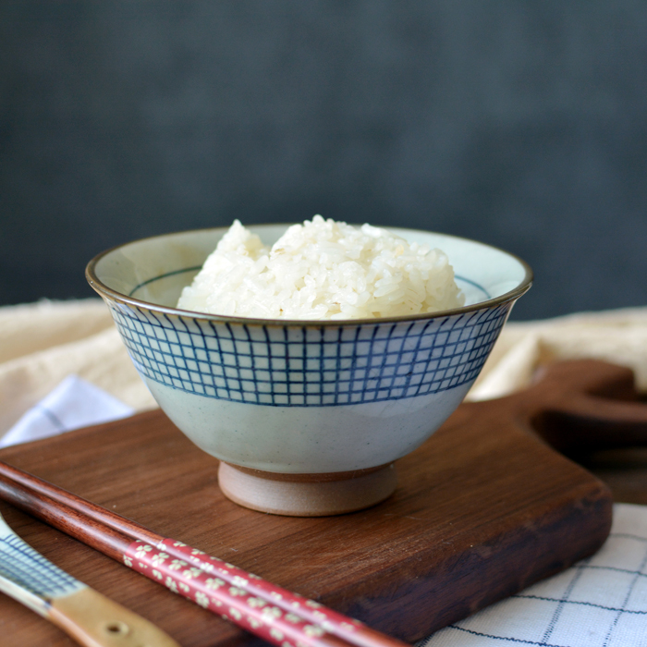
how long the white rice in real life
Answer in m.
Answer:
0.073 m
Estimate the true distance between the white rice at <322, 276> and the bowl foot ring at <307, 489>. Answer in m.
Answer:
0.062 m
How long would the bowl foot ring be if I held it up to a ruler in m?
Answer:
0.049 m
